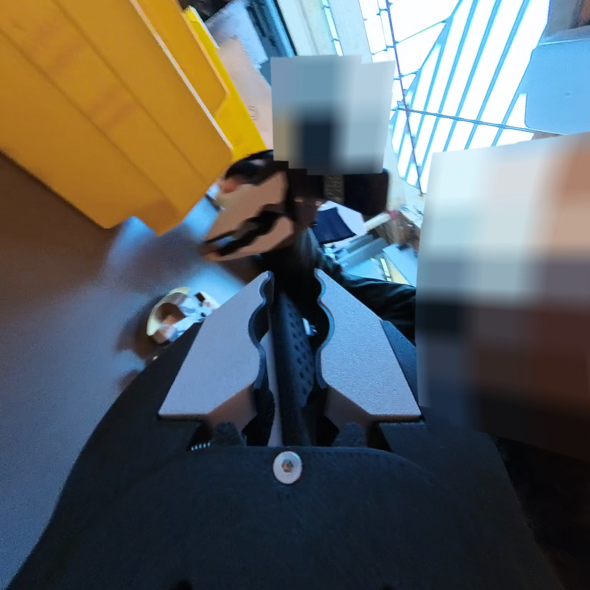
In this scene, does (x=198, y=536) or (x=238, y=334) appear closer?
(x=198, y=536)

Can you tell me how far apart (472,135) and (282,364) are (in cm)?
636.5

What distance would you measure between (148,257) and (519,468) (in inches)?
15.96

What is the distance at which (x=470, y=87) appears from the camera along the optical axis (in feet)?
14.511

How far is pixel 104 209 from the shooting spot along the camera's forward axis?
0.487 feet

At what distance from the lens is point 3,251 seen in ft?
0.354

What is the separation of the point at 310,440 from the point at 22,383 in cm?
22.4

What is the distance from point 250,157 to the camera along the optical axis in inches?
10.06

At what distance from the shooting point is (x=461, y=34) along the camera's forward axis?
4245 millimetres

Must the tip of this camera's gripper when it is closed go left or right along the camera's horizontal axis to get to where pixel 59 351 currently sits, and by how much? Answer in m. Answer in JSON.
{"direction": "left", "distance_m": 0.103}

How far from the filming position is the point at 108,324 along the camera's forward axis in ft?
0.444

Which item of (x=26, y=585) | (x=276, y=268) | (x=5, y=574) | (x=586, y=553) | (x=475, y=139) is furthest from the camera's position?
(x=475, y=139)

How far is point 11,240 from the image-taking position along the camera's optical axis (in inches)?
4.42

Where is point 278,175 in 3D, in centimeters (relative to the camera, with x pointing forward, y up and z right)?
(23.5, 11.3, -1.5)

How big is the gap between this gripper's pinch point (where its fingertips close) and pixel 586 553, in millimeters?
321

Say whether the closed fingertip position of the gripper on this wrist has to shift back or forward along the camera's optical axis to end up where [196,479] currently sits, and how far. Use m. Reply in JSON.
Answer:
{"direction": "back", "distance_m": 0.104}

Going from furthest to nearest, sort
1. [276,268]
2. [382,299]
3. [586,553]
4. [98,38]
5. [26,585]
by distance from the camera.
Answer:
[382,299]
[276,268]
[586,553]
[98,38]
[26,585]

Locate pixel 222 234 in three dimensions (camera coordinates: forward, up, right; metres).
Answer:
(0.208, 0.050, -0.061)

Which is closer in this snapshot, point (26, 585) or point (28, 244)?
point (26, 585)

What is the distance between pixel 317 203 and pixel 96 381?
0.857ft

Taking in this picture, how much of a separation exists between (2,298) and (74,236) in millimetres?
55

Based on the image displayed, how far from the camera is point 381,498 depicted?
0.150 ft

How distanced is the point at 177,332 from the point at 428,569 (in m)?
0.161

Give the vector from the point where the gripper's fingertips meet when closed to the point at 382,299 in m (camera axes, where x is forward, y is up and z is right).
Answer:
(0.347, -0.023, 0.177)

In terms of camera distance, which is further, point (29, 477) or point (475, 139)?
point (475, 139)

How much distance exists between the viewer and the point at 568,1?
1.629 m

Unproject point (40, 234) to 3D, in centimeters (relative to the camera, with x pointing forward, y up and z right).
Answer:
(12.5, 3.0, -12.9)
